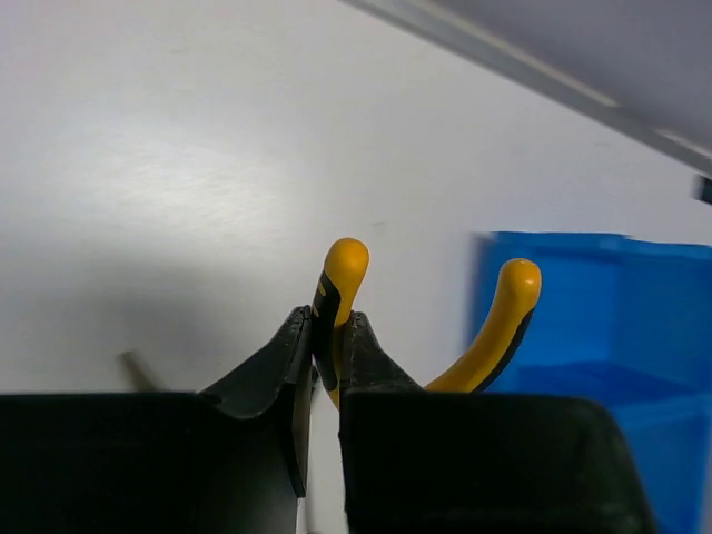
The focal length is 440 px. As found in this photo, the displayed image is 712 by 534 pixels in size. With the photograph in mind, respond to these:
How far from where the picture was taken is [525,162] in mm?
446

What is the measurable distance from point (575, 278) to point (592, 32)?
25.1cm

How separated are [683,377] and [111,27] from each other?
0.59 meters

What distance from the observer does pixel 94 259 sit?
0.920 feet

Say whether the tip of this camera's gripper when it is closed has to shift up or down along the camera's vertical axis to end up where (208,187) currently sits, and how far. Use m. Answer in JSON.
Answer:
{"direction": "up", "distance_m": 0.076}

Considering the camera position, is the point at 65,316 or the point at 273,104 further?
the point at 273,104

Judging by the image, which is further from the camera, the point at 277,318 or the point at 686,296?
the point at 686,296

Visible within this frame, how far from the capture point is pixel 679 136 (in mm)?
551

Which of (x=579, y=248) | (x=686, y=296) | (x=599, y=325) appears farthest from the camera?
(x=599, y=325)

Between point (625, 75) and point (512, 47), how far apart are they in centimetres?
12.2

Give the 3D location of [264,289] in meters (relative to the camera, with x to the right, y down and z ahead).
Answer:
(-0.064, 0.014, 0.334)

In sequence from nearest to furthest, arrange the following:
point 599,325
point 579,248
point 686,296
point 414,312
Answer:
1. point 579,248
2. point 414,312
3. point 686,296
4. point 599,325

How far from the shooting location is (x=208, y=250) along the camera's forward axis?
31.3cm

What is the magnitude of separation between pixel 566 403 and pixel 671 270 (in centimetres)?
53.9

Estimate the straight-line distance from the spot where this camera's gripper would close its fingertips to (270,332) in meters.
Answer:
0.20

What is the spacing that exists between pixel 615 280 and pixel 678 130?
20.6cm

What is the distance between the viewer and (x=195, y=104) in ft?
0.98

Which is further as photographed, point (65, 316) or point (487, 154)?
point (487, 154)

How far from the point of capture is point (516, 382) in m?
0.43

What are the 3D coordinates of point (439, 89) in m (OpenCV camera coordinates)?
(0.083, -0.163, 0.390)

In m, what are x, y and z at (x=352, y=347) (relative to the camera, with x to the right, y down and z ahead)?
(0.001, 0.019, 0.106)

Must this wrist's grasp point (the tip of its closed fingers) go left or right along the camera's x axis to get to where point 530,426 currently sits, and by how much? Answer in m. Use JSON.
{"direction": "right", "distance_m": 0.019}

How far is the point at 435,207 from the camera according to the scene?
0.40 meters

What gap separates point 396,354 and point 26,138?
1.028 feet

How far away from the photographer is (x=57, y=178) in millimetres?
268

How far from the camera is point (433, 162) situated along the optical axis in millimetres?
394

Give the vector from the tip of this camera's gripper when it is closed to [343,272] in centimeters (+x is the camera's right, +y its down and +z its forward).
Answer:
(0.4, -1.7, -4.0)
